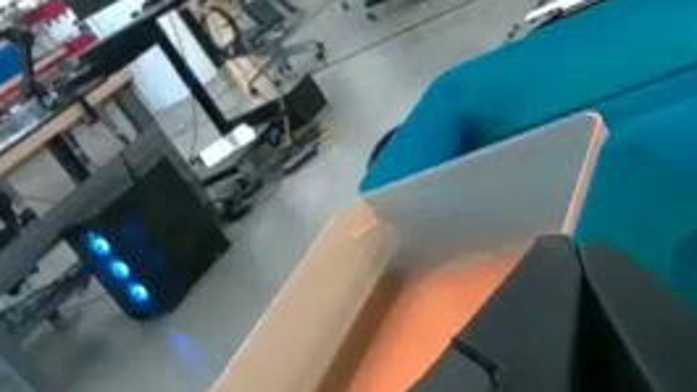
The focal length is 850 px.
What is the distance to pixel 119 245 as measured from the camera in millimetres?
3773

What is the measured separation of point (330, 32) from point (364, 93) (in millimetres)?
1628

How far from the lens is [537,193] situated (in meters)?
0.484

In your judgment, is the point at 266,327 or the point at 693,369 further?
the point at 266,327

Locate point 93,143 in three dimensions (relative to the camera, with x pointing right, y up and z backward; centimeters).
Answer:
(-118.8, 26.2, -435.6)

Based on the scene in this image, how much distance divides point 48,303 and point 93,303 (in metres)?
0.510

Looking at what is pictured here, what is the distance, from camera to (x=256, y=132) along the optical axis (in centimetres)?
491.8

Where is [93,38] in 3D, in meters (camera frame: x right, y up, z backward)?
(-1.237, 0.793, -4.488)

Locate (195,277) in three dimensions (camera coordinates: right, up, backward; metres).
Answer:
(-0.641, -0.350, -3.948)

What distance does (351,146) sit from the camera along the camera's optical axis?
4.197 metres

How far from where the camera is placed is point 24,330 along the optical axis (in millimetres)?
3855

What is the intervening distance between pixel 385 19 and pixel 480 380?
19.877 ft

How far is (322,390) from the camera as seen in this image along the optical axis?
0.492 meters

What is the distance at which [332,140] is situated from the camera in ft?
14.578

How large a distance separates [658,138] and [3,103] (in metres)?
4.323

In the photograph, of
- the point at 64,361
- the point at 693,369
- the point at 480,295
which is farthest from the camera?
the point at 64,361

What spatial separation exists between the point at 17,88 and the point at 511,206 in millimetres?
4251

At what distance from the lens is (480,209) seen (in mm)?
509

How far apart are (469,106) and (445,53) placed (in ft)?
12.963

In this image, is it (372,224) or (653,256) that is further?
(372,224)

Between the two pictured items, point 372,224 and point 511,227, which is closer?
point 511,227

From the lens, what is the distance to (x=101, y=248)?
376.9 cm

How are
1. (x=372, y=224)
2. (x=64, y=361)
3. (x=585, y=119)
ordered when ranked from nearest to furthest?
(x=585, y=119) < (x=372, y=224) < (x=64, y=361)
